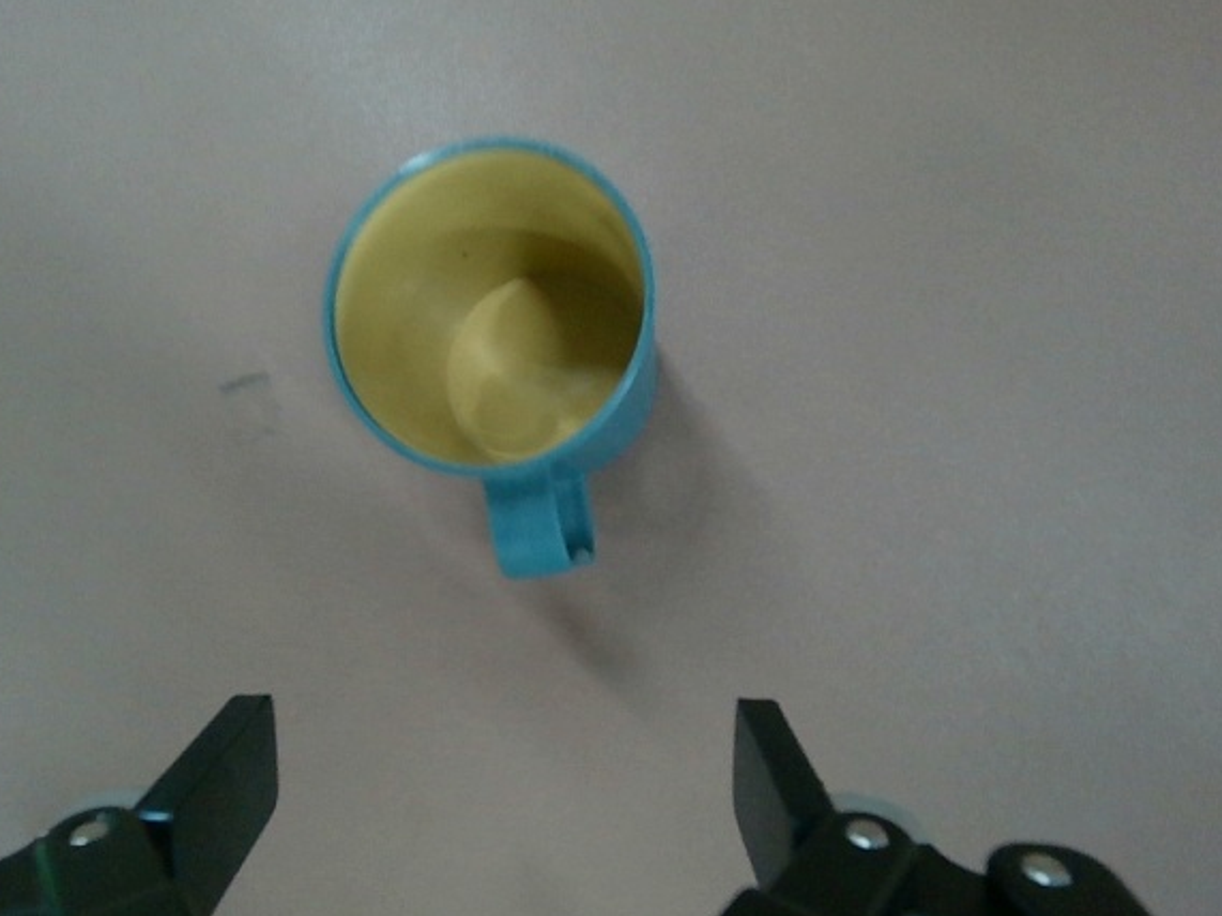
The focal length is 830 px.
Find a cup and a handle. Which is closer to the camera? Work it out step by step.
Cup: at (491, 287), depth ≈ 28.9 cm
Handle: at (538, 512), depth ≈ 20.0 cm
Comparison: 20.0 < 28.9
Closer: handle
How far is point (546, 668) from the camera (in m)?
0.28
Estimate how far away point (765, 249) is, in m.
0.28
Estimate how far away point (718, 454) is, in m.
0.28
